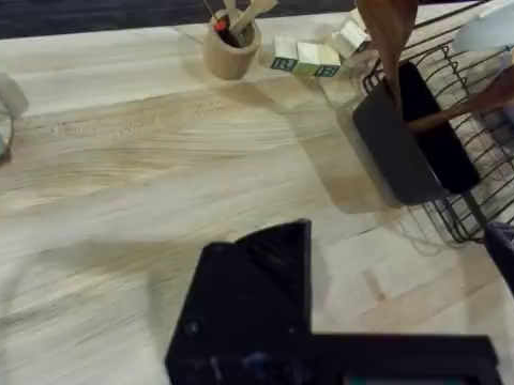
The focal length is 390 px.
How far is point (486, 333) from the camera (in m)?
0.54
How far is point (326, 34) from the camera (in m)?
0.56
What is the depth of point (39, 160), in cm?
38.6
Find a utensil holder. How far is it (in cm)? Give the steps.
Location: (227, 59)
Opposite edges: (205, 48), (257, 52)
Size in the image = sqrt((257 - 205)^2 + (52 - 48)^2) = 52 px
Actual size ≈ 6.0 cm
Depth = focal length * actual size / size in the image = 390 * 6.0 / 52 = 45.0 cm
